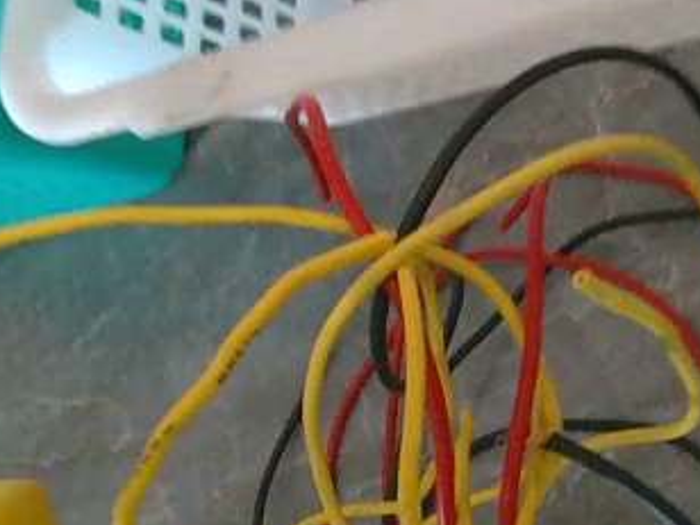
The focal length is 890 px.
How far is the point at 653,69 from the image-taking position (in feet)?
0.825

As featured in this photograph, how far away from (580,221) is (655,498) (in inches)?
3.19

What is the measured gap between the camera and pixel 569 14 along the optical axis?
6.10 inches

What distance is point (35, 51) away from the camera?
0.869 feet

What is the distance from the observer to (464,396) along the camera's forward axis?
0.886 feet

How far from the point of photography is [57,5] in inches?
10.74

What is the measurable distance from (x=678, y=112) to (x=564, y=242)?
0.050 meters

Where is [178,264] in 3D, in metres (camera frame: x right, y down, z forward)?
(-0.066, 0.000, 0.365)

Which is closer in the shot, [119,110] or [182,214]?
[119,110]

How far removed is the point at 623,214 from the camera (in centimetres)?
24.8

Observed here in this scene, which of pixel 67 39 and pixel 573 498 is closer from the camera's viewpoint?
pixel 573 498

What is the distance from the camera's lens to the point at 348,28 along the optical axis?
0.604ft

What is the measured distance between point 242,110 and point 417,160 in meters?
0.108

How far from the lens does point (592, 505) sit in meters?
0.238

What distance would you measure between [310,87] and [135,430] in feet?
0.685

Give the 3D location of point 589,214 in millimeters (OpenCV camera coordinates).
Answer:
(71, -14, 256)

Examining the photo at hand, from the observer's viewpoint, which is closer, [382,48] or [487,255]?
[382,48]

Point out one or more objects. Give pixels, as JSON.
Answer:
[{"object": "cables", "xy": [453, 405]}]
